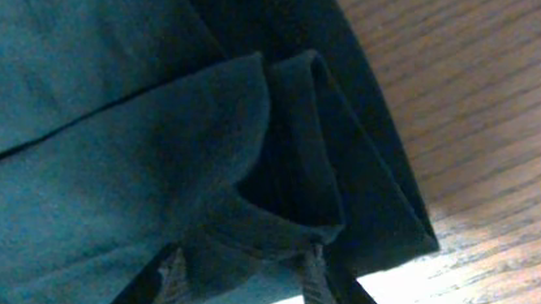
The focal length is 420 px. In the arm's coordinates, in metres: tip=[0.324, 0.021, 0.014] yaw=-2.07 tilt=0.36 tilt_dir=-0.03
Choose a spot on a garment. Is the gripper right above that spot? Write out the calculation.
Garment: pixel (107, 101)
Where the gripper would land: (247, 265)
Gap right in the picture ≈ -0.040 m
Gap up in the picture ≈ 0.038 m
Picture right, in the arm's axes = (cos(yaw), sin(yaw)) = (cos(-2.07), sin(-2.07)) = (-0.479, -0.878)
Picture up, in the arm's axes = (-sin(yaw), cos(yaw)) = (0.878, -0.479)
Move = gap right * picture right + gap up * picture up = -0.040 * (-0.479, -0.878) + 0.038 * (0.878, -0.479) = (0.053, 0.017) m
Target = tip + move = (0.324, 0.021) + (0.053, 0.017) = (0.377, 0.038) m
Distance to move = sqrt(0.053^2 + 0.017^2) = 0.056 m
Lined up (within 0.02 m)? 0.056 >= 0.02, so no
